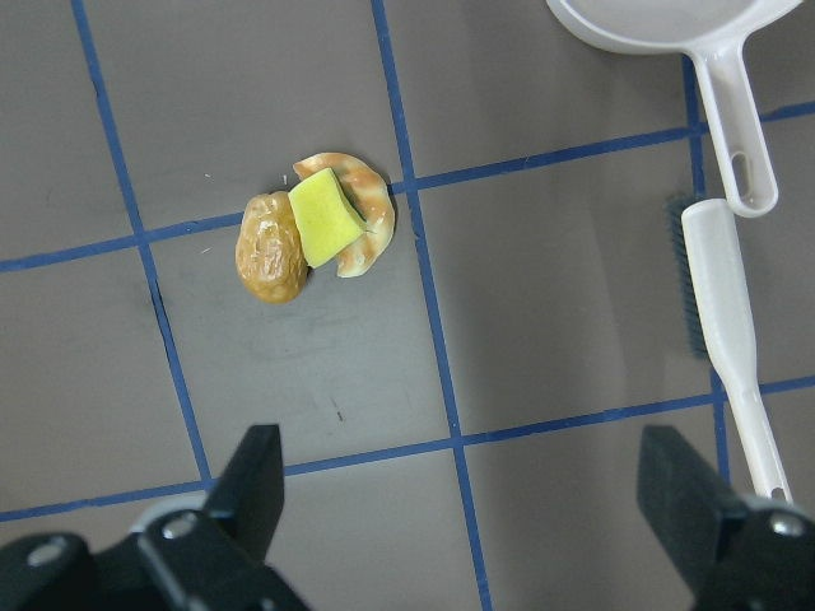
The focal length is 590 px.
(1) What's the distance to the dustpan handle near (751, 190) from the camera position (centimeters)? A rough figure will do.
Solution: 43 centimeters
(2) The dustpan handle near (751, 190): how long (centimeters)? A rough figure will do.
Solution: 13 centimeters
